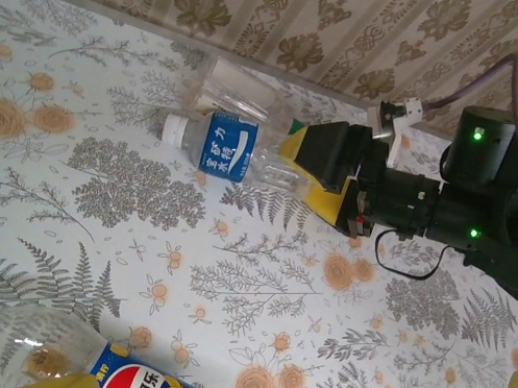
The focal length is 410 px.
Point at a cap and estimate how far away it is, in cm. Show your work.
Location: (174, 124)
Edges: (170, 143), (178, 116)
Size in the image = sqrt((178 - 170)^2 + (143 - 116)^2) = 28 px
Physical size: about 2.8 cm
Distance from the camera = focal length * physical size / size in the image = 410 * 2.8 / 28 = 41.0 cm
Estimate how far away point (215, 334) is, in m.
0.381
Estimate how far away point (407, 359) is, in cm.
50.4
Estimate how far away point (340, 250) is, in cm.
50.4
